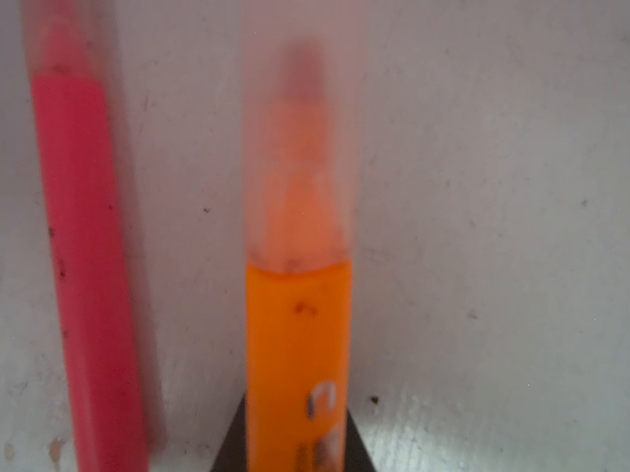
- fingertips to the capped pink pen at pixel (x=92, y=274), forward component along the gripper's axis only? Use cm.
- 0.7cm.
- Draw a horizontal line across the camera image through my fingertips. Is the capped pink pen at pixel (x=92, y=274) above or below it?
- Above.
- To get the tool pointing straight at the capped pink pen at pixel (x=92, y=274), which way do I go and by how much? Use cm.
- Left: 4.5cm, up: 3.5cm.
